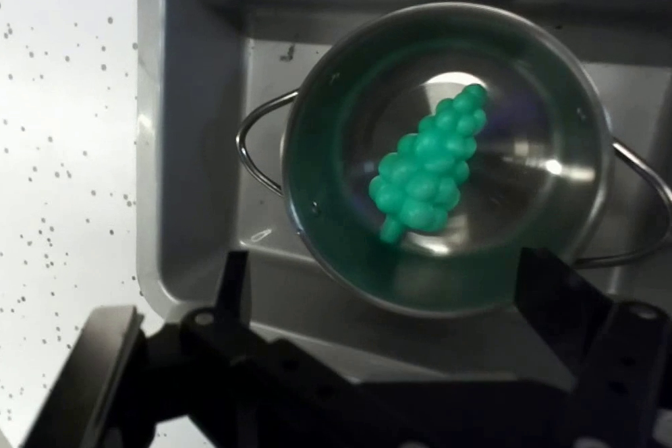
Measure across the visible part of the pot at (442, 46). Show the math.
Physical span ~ 12.4 cm
Edges: (326, 270), (591, 80)
Span in the image = sqrt((591 - 326)**2 + (270 - 80)**2) = 326 px
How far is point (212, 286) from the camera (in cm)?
27.3
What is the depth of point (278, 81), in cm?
27.9
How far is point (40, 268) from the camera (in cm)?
29.4
